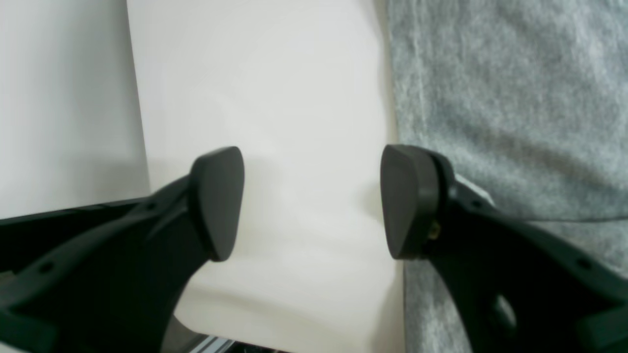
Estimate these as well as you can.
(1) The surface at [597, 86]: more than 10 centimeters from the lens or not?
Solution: Yes.
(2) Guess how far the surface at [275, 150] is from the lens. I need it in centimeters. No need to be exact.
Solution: 24
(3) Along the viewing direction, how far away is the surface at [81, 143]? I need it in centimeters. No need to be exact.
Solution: 41
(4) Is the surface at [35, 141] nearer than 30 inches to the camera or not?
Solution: Yes.
